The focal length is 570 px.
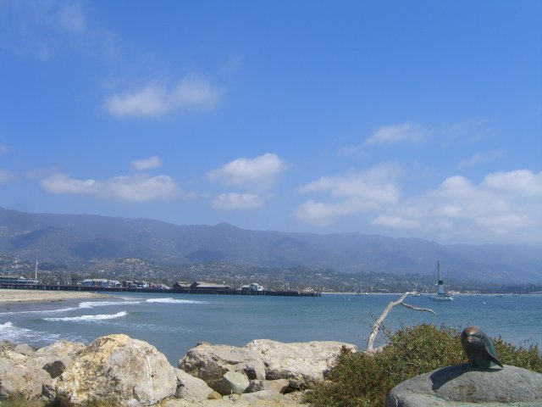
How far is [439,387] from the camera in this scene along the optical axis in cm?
617

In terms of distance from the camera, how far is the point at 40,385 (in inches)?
416

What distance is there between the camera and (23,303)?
254 ft

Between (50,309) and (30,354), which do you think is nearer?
(30,354)

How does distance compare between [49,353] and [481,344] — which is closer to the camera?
[481,344]

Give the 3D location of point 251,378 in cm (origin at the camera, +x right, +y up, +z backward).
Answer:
(-40, -370, -1207)

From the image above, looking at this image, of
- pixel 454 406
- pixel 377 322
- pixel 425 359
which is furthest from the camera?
pixel 377 322

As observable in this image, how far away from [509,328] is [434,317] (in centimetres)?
1461

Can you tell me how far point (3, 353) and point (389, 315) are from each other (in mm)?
39361

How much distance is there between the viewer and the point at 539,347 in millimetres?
27344

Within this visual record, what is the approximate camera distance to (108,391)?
30.1 feet

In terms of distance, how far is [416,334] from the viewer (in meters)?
9.99

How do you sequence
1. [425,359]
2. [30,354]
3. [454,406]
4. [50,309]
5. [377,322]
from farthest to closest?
[50,309], [30,354], [377,322], [425,359], [454,406]

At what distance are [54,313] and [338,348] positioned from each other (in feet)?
167

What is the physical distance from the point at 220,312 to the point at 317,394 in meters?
59.0

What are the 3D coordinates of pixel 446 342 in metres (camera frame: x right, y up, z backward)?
(2.91, -2.29, -9.45)

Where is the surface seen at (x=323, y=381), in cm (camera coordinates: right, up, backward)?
(96, -324, -1038)

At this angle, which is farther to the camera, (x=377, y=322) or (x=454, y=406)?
(x=377, y=322)

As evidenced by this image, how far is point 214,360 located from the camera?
12.4 metres

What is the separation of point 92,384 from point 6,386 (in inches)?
84.8

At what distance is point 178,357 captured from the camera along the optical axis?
2348 cm

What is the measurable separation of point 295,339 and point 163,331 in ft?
30.7

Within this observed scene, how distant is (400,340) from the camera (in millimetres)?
9969
